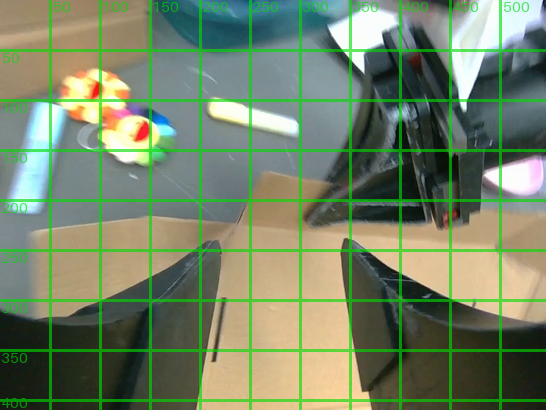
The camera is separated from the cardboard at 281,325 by 10.9 inches.
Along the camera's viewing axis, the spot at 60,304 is 7.8 inches out.
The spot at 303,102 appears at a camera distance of 19.2 inches.
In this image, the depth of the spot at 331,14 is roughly 21.6 inches.
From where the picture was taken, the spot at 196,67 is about 17.5 inches away.
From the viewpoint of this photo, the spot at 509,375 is 1.7 inches away.
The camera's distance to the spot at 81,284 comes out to 7.9 inches.
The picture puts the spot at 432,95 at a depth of 5.5 inches.
